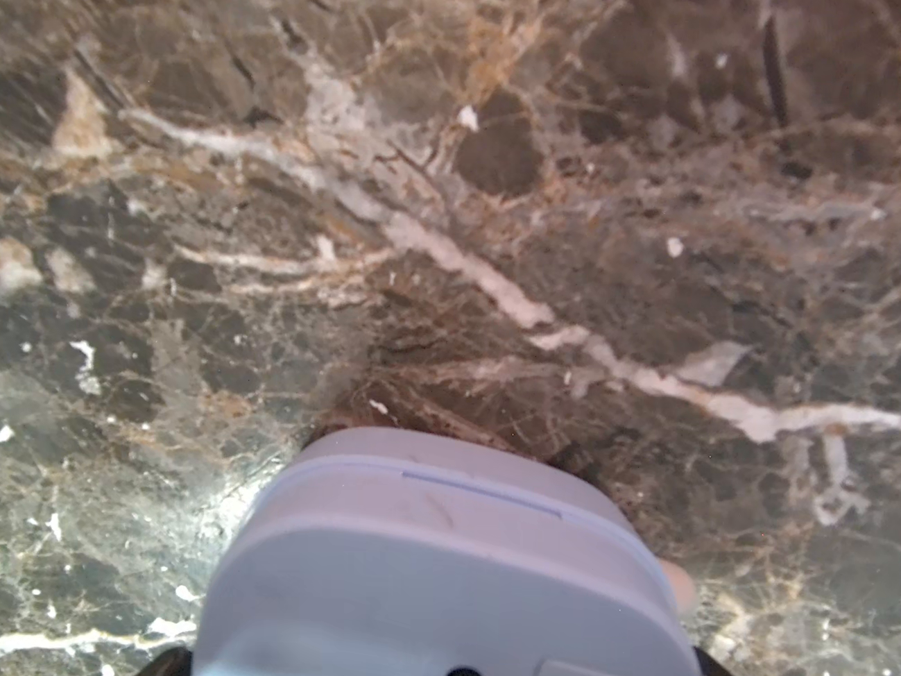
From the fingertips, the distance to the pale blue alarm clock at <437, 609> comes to 1.2 inches.
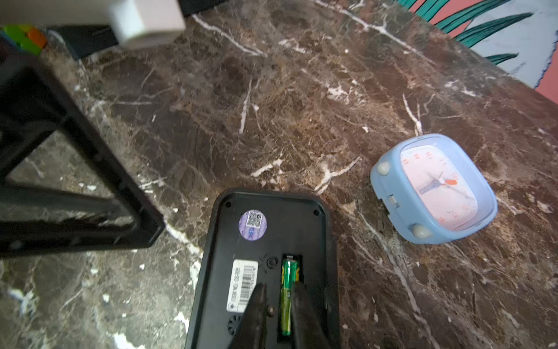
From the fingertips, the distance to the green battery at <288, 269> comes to 2.3 inches.
